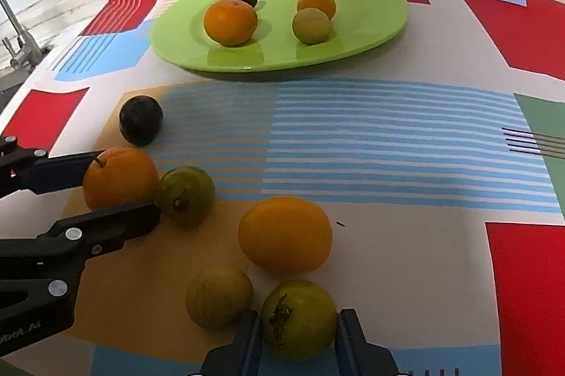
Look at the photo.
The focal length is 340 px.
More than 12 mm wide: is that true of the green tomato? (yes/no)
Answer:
yes
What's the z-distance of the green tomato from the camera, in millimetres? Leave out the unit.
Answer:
106
